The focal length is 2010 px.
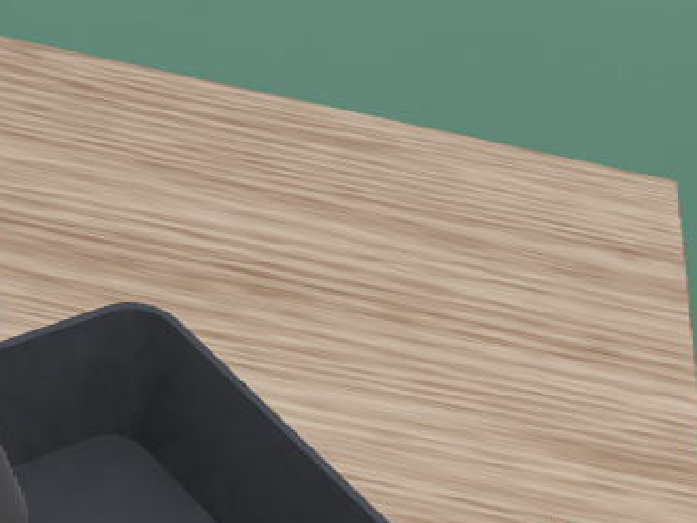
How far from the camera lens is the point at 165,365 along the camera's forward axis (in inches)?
38.57

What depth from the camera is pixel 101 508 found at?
972mm

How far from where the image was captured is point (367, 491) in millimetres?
1028

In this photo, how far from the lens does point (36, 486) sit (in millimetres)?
976
